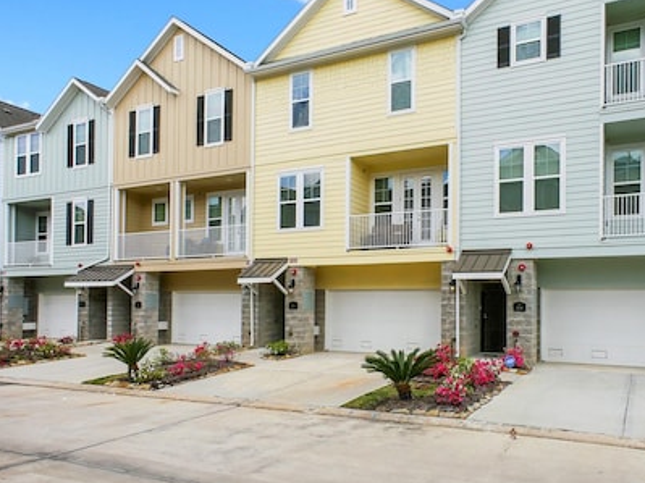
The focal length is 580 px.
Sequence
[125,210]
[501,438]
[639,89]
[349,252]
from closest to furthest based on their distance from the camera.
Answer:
[501,438] < [639,89] < [349,252] < [125,210]

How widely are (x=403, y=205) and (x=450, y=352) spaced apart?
6.32 meters

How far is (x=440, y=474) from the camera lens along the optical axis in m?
6.90

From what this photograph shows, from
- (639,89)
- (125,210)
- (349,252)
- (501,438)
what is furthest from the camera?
(125,210)

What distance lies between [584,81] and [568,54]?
87 cm

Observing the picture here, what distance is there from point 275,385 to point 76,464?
582 centimetres

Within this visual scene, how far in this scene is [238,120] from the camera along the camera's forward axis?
20.3 meters

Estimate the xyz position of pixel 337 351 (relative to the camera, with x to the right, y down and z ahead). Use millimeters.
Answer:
(504, 3552, 18938)

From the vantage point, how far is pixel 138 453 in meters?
8.28

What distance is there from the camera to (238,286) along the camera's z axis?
70.7ft

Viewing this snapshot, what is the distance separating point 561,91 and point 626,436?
9.28m

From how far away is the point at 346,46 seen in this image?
17.6 m

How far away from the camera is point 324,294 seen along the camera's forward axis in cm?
1931

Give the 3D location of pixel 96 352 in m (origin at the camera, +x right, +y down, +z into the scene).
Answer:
(-7.46, 3.68, 20.10)

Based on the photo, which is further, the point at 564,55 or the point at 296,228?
the point at 296,228

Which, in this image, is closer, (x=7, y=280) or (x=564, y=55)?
(x=564, y=55)

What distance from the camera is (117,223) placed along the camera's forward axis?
23.4m

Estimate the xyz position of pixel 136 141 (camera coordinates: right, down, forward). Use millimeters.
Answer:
(-7122, -3889, 22985)

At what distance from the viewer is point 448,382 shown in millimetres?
10537

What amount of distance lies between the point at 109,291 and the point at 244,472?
1763cm

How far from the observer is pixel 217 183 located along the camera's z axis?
2192 centimetres

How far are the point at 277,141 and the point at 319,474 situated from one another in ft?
45.4

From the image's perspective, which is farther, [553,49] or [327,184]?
[327,184]
